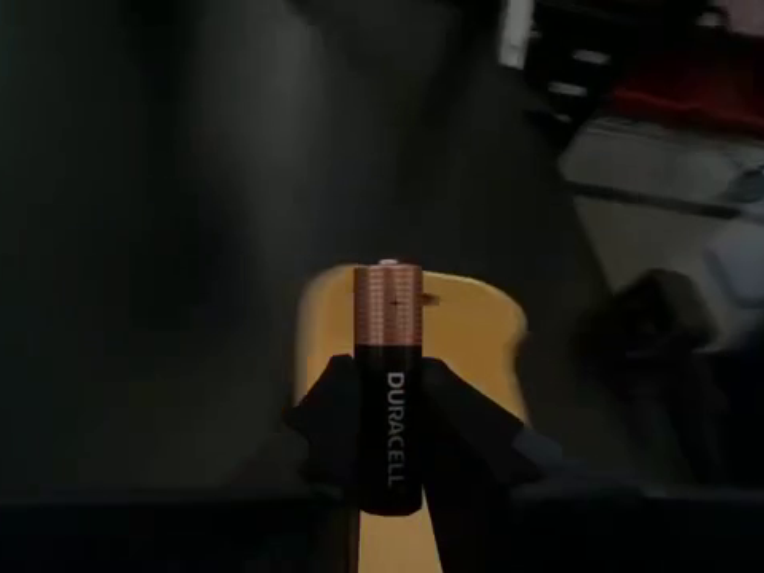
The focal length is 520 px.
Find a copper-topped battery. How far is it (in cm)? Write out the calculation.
Position in the image: (387, 280)
Endpoints: (355, 303), (420, 303)
Size in pixels = 420 - 355 = 65 px
True size ≈ 1.2 cm
Depth = focal length · true size / size in pixels = 520 · 1.2 / 65 = 9.6 cm
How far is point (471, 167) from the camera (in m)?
0.403
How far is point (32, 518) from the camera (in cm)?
3.5
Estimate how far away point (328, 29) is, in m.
0.469
